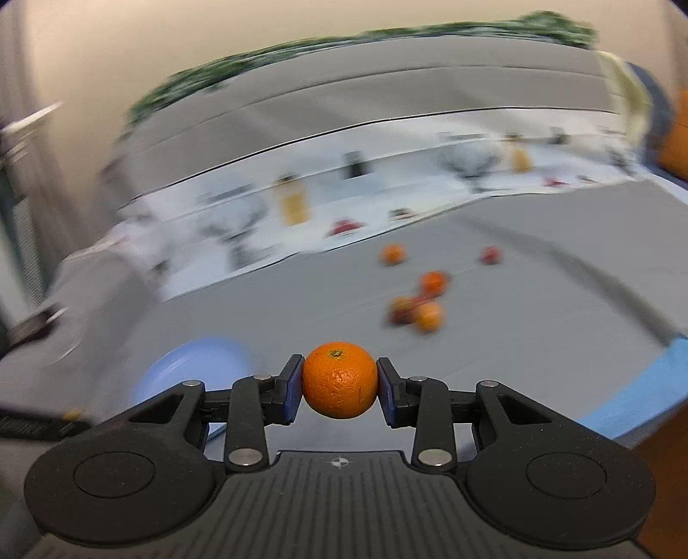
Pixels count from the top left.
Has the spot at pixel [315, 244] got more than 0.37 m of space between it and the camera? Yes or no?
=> yes
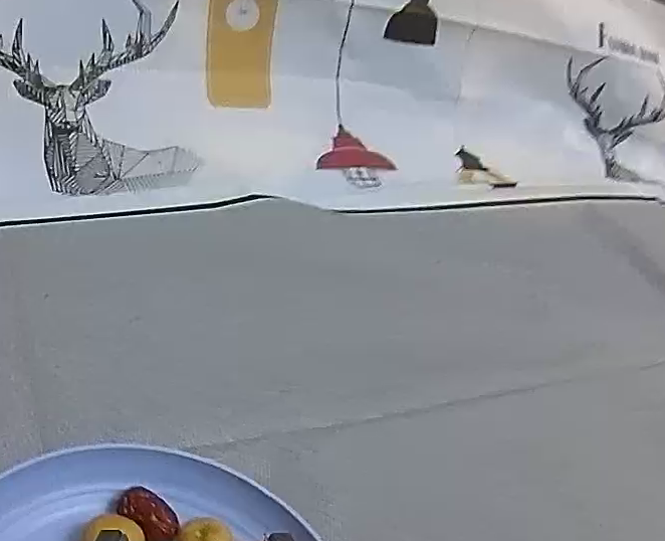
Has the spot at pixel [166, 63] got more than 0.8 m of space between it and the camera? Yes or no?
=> no
